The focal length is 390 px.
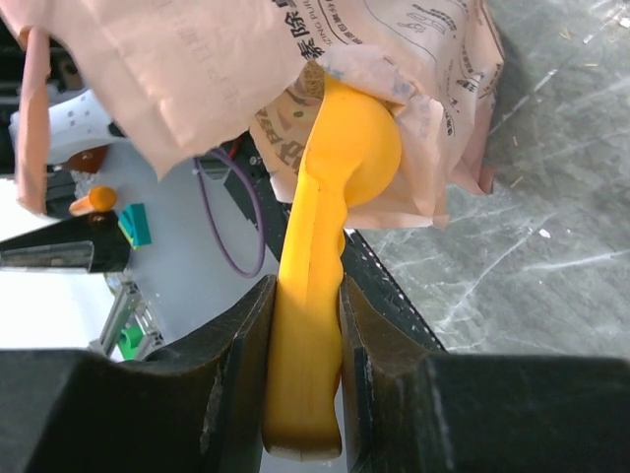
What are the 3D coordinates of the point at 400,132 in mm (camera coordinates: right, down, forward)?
(37, -49, 186)

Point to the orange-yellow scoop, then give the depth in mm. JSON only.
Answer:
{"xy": [310, 325], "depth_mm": 118}

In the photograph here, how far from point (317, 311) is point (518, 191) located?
237mm

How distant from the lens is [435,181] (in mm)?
190

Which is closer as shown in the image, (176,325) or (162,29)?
(162,29)

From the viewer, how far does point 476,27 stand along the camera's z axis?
23.4 cm

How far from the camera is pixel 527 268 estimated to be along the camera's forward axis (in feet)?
0.985

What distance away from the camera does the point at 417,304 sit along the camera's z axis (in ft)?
1.209

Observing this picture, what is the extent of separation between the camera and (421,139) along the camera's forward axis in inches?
7.27

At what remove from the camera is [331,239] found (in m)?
0.139

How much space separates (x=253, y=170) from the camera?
1.565ft

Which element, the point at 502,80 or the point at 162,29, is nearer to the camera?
the point at 162,29

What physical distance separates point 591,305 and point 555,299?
23 millimetres

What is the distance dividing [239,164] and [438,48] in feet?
1.083

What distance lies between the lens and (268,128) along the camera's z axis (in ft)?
0.660

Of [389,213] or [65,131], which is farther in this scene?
[65,131]

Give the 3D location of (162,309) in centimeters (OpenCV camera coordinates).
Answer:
(-29.7, 14.0, 71.8)

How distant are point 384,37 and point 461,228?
18.8 cm
